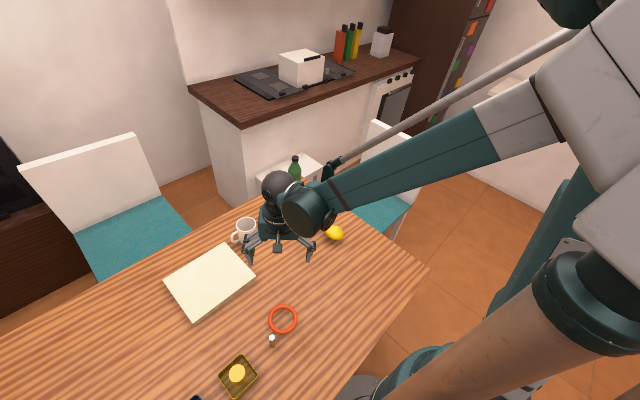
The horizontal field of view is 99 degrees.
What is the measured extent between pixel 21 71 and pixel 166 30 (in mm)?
804

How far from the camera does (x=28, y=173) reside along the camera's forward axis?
116.3 centimetres

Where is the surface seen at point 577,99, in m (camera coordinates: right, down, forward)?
(0.116, -0.045, 0.123)

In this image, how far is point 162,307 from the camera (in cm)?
96.1

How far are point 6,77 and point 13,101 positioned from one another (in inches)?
4.93

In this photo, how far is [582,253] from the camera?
0.17m

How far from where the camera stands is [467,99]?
3.19 meters

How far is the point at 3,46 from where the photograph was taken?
1356 mm

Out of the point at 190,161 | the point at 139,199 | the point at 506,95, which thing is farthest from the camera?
the point at 190,161

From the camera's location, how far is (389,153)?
433mm

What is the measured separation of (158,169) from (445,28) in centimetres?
275.8

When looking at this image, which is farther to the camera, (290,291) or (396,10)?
(396,10)

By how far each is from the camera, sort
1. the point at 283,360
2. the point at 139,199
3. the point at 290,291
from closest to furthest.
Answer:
the point at 283,360 < the point at 290,291 < the point at 139,199

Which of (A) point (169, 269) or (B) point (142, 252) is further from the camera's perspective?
(B) point (142, 252)

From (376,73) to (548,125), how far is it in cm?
216.8

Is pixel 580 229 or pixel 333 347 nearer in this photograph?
pixel 580 229

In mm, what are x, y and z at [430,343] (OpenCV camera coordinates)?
(679, 882, 1681)

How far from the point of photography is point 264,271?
3.604ft

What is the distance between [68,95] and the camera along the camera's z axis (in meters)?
1.63

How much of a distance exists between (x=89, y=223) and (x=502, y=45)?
371.7 cm

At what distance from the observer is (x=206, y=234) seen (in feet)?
3.93

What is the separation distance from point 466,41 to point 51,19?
2.97 meters

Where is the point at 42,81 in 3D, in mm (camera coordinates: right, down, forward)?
(-1544, -659, 1521)
